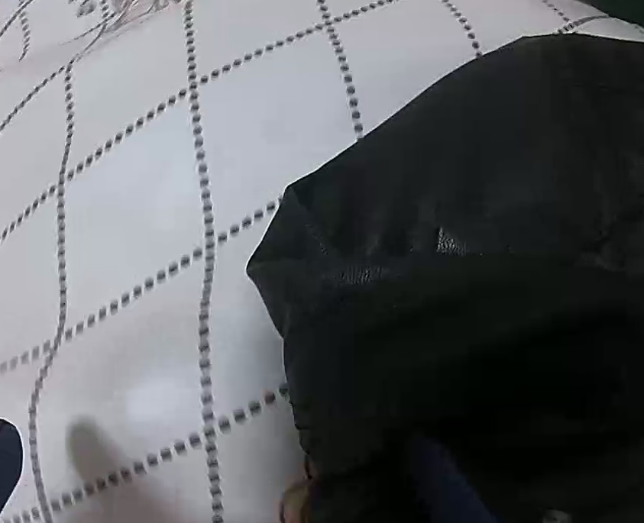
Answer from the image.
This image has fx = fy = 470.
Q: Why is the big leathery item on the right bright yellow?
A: It isn't yellow; it's black.
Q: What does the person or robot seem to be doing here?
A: Possibly handling or folding a garment
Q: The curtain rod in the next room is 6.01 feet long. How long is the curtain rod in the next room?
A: 6.01 feet
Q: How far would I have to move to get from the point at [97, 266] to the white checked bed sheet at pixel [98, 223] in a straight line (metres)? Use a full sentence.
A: As the crow flies, the point at [97, 266] to the white checked bed sheet at pixel [98, 223] is 0.014 meters.
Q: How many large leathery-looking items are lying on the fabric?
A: There is one large leathery-looking item.
